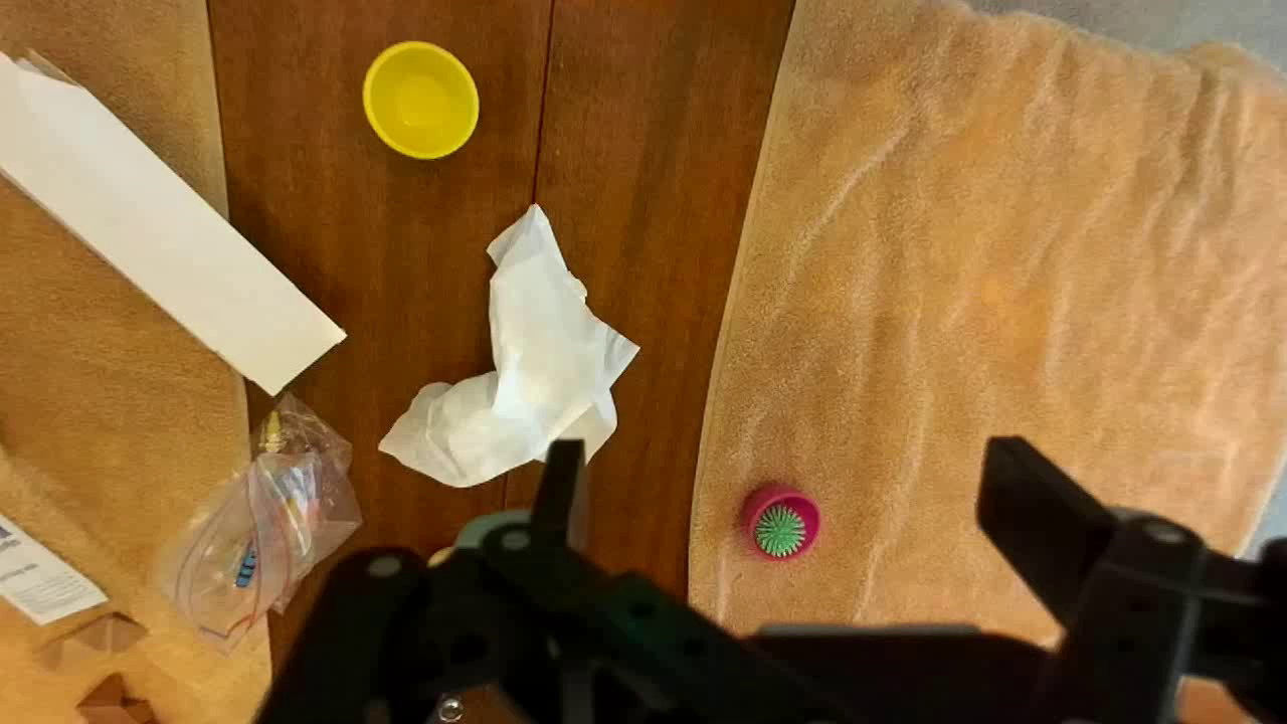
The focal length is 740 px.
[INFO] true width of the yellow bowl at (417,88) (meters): 0.061
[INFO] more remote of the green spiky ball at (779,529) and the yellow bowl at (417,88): green spiky ball
